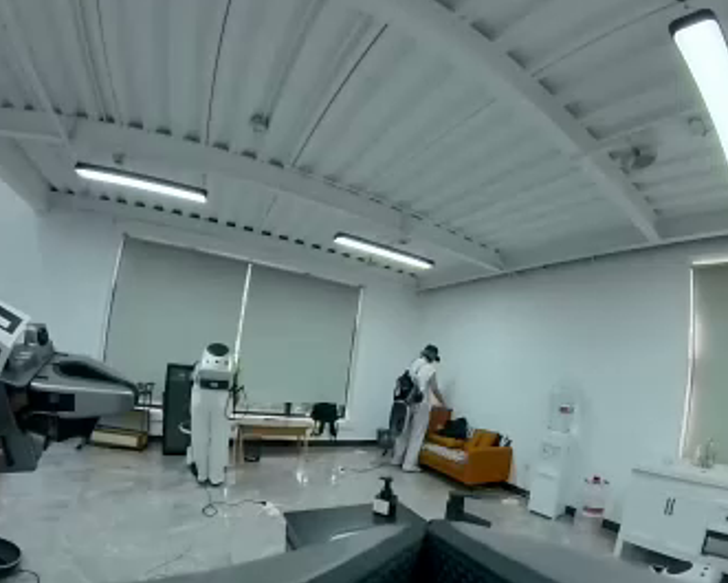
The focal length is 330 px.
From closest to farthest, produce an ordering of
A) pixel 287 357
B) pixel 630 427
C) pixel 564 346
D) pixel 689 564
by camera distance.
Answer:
pixel 689 564 < pixel 630 427 < pixel 564 346 < pixel 287 357

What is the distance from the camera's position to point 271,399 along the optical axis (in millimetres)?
4951

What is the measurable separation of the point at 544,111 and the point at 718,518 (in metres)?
2.881

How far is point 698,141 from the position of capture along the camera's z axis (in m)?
1.478

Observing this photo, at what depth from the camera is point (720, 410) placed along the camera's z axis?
5.547 feet

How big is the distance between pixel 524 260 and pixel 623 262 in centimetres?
118.4

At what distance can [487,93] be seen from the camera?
181.8 centimetres

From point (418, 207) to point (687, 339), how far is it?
290.1cm

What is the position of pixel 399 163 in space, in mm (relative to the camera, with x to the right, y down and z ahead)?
(268, -1064, 2755)

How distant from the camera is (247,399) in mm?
4810

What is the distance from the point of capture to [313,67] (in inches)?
74.53

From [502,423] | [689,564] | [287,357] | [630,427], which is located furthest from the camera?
[287,357]

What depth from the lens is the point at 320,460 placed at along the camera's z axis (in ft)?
13.677

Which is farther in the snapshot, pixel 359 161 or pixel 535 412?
pixel 535 412

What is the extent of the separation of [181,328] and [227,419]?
83.50 inches

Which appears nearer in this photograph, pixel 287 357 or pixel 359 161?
pixel 359 161

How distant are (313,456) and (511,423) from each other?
109.02 inches

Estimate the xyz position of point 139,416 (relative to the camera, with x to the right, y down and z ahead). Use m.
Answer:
(-2.992, 1.483, 3.859)

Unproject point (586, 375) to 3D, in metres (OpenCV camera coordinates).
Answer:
(2.328, 0.815, 2.928)

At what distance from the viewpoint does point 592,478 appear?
7.701 feet

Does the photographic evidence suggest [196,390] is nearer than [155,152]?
No

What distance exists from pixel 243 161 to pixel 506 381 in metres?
3.784

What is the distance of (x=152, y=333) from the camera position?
4432mm
